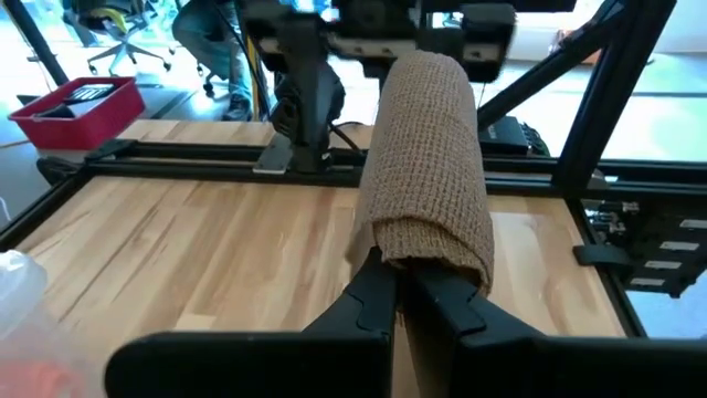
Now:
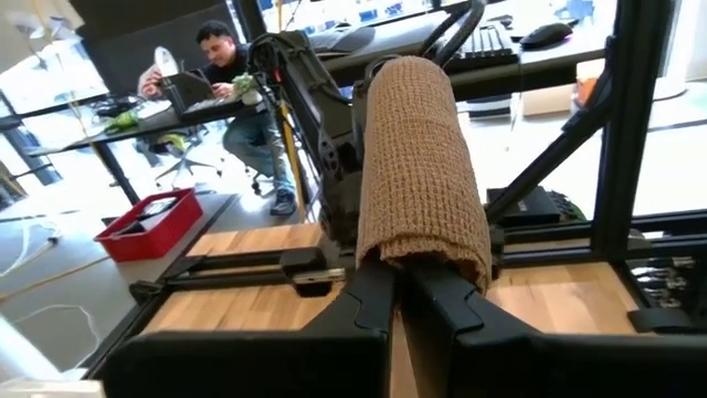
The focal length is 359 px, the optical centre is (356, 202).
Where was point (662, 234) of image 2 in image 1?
[617, 179]
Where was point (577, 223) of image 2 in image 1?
[542, 158]
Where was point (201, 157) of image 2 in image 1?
[147, 44]
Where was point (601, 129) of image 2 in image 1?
[597, 55]
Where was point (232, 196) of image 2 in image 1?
[181, 94]
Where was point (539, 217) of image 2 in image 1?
[507, 146]
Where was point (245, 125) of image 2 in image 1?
[200, 12]
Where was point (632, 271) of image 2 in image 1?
[585, 210]
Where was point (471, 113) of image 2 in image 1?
hidden
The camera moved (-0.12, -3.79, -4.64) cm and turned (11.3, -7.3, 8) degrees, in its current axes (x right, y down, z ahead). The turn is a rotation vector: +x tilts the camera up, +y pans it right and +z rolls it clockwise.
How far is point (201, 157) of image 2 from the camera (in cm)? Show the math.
Same point in image 1: (147, 44)
Lens distortion: small
With the camera's turn undone = (147, 44) rotated by (-11.3, 7.3, -8) degrees = (201, 153)
Parallax in y = 153 - 157 = -4 px, too small to triangulate
Depth by eye ≈ 325.3 cm
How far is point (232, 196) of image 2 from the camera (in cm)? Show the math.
Same point in image 1: (181, 94)
Lens distortion: small
With the camera's turn undone = (181, 94) rotated by (-11.3, 7.3, -8) degrees = (232, 191)
Parallax in y = 191 - 196 = -5 px, too small to triangulate
Depth by eye ≈ 284.9 cm
